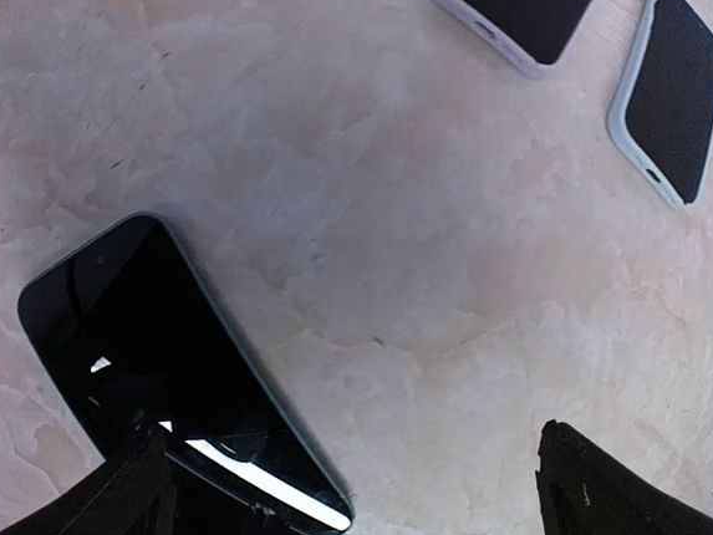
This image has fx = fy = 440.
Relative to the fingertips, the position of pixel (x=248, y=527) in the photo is lower.
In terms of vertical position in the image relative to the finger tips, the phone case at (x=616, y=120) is further up.
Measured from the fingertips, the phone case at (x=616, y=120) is 19.4 centimetres away.
